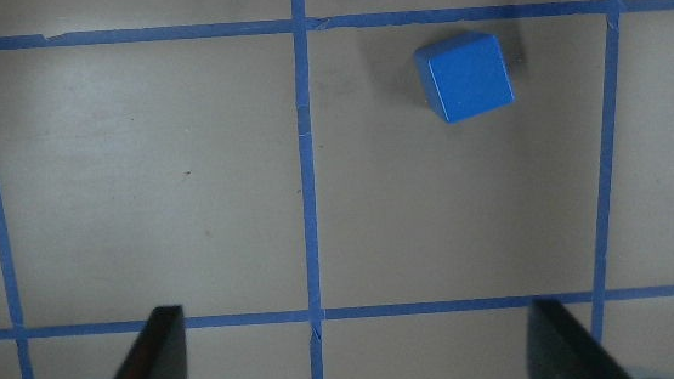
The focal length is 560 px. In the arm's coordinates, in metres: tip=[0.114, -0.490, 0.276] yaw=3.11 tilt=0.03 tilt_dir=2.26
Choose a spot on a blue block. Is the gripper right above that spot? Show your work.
Blue block: at (463, 74)
Spot straight below the gripper: (320, 138)
Gap right in the picture ≈ 0.095 m
Gap up in the picture ≈ 0.051 m
Picture right, in the arm's axes = (cos(yaw), sin(yaw)) = (cos(3.11), sin(3.11)) = (-1.000, 0.032)
Picture up, in the arm's axes = (-sin(yaw), cos(yaw)) = (-0.032, -1.000)
Move = gap right * picture right + gap up * picture up = 0.095 * (-1.000, 0.032) + 0.051 * (-0.032, -1.000) = (-0.097, -0.048) m
Goal = tip + move = (0.114, -0.490) + (-0.097, -0.048) = (0.017, -0.538) m
Distance to move = sqrt((-0.097)^2 + (-0.048)^2) = 0.108 m
Lined up (within 0.02 m)? 0.108 >= 0.02, so no
